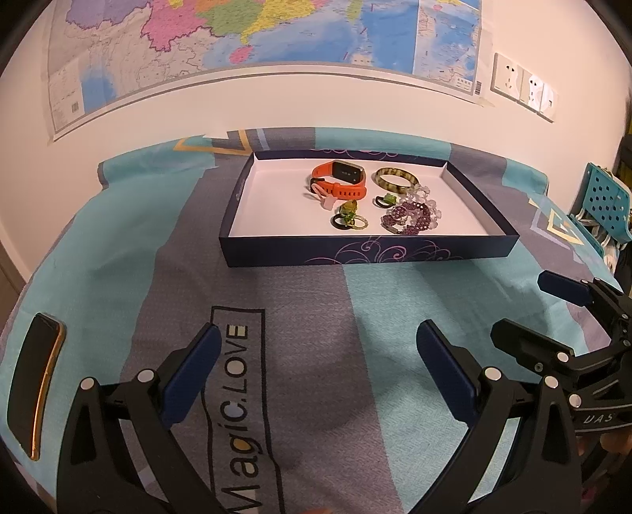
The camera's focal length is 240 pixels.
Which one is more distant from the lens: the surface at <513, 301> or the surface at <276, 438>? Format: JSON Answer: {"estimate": "surface at <513, 301>"}
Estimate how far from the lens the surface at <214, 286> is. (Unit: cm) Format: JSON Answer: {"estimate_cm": 17.6}
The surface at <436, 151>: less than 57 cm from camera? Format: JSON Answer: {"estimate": true}
